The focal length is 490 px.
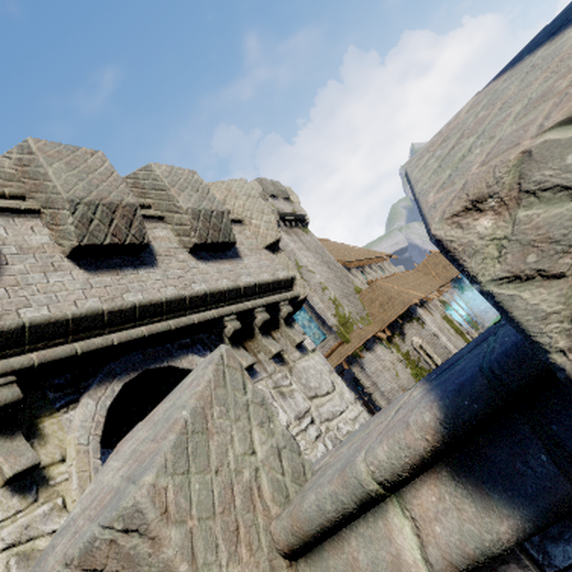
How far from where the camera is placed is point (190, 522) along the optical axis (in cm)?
232

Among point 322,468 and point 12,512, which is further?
point 12,512

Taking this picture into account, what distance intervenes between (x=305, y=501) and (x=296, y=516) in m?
0.08

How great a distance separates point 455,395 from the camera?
2.15 m

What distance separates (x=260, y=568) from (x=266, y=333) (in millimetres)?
6743

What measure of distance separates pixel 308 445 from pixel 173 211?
4413 mm

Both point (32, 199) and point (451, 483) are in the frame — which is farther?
point (32, 199)

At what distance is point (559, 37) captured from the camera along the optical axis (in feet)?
6.55

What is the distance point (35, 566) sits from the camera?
9.61ft

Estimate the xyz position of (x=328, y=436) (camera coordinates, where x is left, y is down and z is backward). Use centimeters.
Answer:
(-68, 243, -865)

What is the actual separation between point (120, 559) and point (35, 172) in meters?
5.44

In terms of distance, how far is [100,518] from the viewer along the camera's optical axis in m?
2.45

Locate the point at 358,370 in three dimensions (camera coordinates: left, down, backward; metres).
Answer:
(-4.85, 5.48, -34.60)

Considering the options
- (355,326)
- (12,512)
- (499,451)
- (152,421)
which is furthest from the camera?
(355,326)

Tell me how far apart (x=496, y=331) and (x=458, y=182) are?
1445mm

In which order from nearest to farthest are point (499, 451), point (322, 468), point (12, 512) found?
point (499, 451)
point (322, 468)
point (12, 512)

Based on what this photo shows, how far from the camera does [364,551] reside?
2.37m

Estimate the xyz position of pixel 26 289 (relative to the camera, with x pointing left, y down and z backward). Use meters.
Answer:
(2.90, 0.01, -5.33)

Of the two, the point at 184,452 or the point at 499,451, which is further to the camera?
the point at 184,452

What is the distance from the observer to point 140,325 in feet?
21.3

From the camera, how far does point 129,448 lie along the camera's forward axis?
331 centimetres

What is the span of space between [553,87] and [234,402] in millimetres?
2338

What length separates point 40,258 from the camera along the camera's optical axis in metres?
5.76
